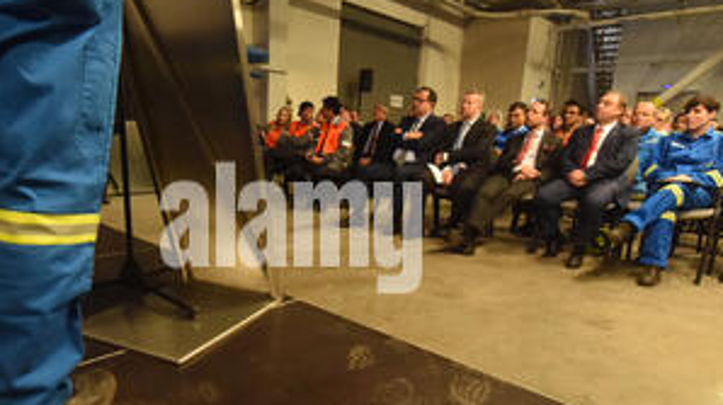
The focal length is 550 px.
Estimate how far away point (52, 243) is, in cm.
184.8
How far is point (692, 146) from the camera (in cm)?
397.5
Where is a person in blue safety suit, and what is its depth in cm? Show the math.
Pixel: (678, 185)
Edges: (639, 282), (719, 105)
Apparent size = √((719 - 639)² + (282 - 105)²) = 194 px
Physical size ≈ 138.6 cm
Depth = focal length × physical size / apparent size = 550 × 138.6 / 194 = 392.9 cm
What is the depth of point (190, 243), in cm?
305.8
